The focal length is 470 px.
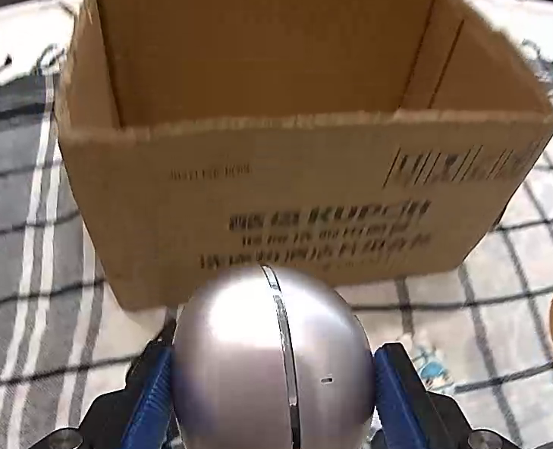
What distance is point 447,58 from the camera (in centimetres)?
29.3

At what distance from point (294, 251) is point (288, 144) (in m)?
0.083

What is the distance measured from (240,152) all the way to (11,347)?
8.01 inches

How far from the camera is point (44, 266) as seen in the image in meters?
0.292

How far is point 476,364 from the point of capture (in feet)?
0.909

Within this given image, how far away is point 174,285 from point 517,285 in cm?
24.6

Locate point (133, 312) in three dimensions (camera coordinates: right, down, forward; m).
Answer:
(-0.089, 0.055, 0.280)

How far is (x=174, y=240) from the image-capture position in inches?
8.60

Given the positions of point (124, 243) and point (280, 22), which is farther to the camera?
point (280, 22)

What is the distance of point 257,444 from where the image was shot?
3.69 inches

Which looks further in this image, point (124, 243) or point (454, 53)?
point (454, 53)

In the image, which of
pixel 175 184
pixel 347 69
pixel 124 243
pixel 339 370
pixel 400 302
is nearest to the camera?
pixel 339 370

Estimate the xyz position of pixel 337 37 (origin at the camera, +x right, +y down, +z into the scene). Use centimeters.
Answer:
(4.2, -13.0, 30.5)

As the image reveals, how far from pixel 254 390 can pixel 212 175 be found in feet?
0.351

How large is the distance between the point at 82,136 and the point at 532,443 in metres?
0.307

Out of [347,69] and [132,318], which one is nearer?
[132,318]

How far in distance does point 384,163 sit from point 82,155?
0.124m

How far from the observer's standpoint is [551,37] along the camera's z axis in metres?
0.579

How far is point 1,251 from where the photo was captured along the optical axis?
0.295 meters

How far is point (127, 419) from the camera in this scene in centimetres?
8.0

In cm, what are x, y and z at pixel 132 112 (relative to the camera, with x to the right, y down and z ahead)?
(-10.5, -8.2, 32.4)

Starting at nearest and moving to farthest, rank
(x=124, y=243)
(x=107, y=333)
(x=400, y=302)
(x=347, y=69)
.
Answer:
(x=124, y=243)
(x=107, y=333)
(x=400, y=302)
(x=347, y=69)

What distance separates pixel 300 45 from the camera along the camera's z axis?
0.306 meters
